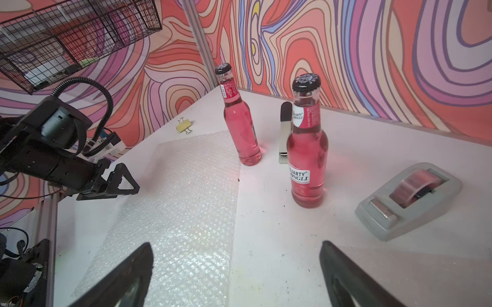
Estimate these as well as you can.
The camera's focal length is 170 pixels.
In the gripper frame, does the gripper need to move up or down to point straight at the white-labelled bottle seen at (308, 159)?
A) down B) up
A
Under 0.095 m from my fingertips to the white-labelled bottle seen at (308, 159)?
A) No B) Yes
A
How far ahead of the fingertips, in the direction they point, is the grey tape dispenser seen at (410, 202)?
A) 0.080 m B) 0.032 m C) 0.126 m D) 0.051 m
C
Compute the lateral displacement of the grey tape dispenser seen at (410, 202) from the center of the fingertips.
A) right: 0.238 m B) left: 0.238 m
A
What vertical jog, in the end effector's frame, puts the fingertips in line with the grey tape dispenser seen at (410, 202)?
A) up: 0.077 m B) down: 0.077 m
B
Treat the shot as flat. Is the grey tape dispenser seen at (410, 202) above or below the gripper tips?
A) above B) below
A
